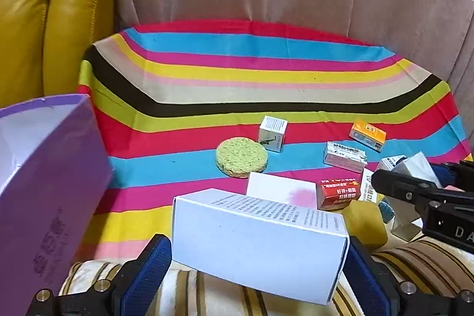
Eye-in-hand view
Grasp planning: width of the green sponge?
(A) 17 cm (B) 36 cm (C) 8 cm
C
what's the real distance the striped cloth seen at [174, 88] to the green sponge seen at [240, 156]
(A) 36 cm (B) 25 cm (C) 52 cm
B
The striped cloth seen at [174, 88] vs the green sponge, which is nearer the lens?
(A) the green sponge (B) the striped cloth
A
